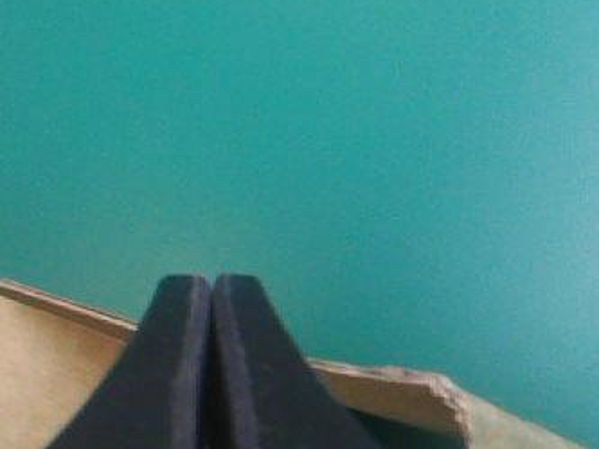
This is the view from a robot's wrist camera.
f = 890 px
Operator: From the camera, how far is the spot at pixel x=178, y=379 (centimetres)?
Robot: about 9.2 cm
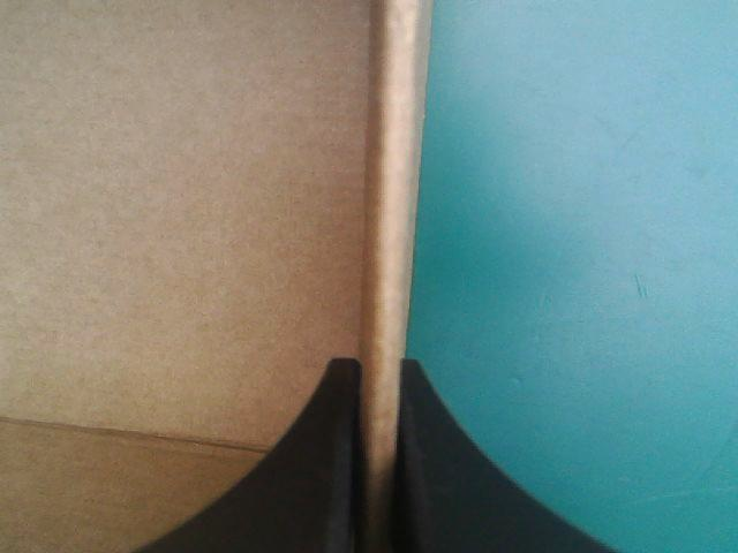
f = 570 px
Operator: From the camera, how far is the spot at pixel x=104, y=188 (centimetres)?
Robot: about 18.0 cm
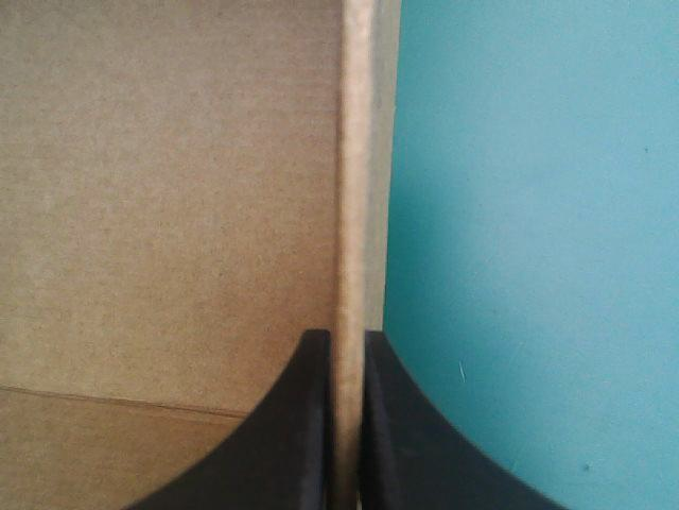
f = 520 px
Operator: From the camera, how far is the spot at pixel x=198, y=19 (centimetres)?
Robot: about 17.5 cm
